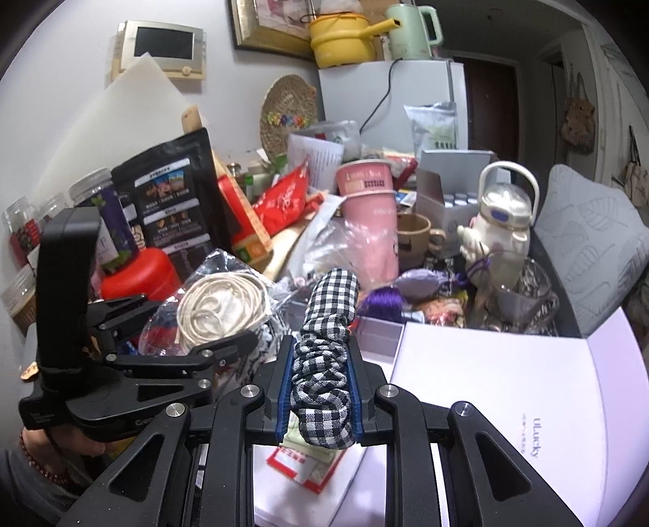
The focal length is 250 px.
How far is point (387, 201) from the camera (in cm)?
31.6
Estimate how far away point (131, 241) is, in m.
0.23
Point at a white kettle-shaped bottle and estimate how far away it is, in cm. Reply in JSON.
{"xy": [503, 219], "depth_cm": 25.2}
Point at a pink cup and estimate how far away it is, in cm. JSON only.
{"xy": [371, 219], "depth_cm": 31.3}
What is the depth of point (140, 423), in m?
0.08
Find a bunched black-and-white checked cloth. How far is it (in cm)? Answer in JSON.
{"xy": [329, 337], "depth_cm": 10.7}
